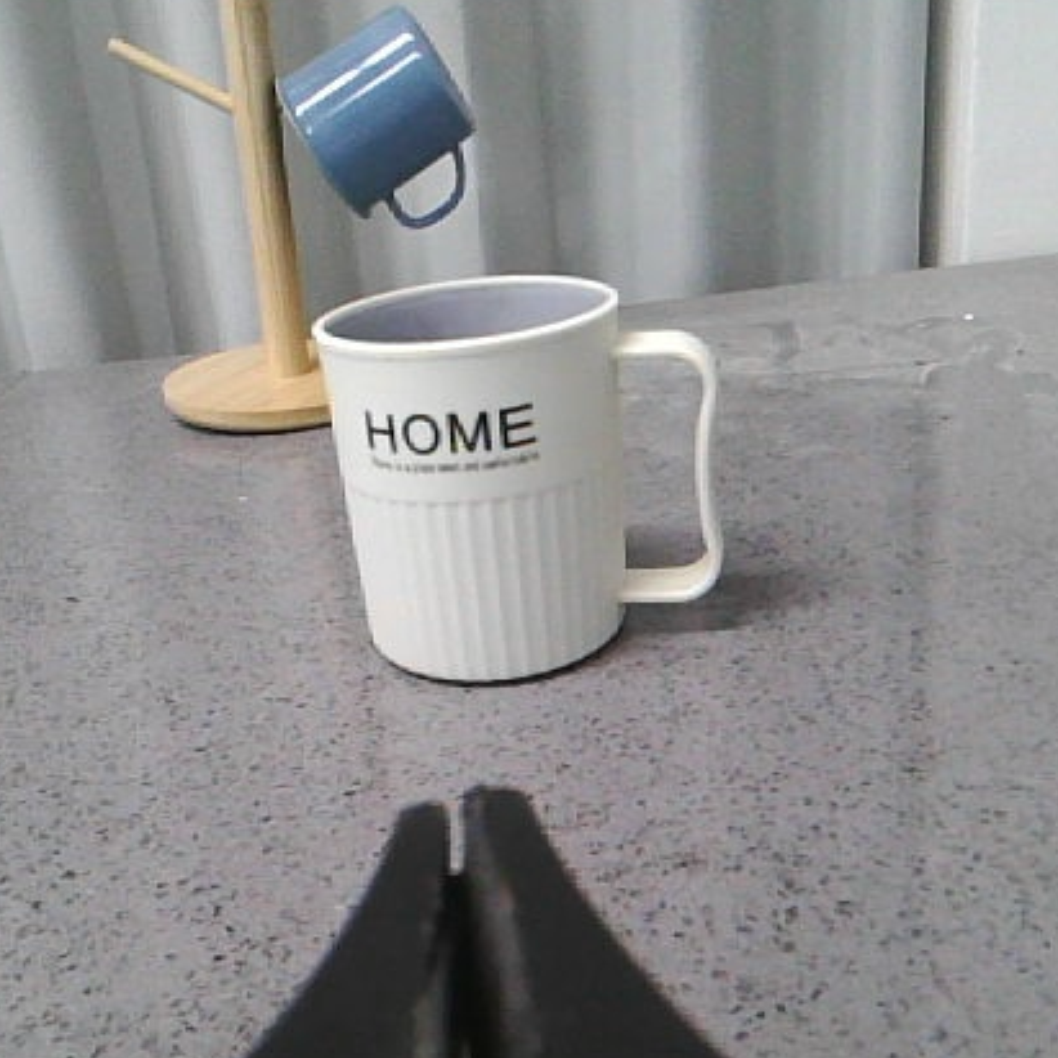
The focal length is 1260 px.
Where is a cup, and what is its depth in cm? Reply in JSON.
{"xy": [472, 387], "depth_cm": 28.6}
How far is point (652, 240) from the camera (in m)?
0.729
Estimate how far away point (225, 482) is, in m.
0.510
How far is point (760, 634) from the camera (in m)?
0.337
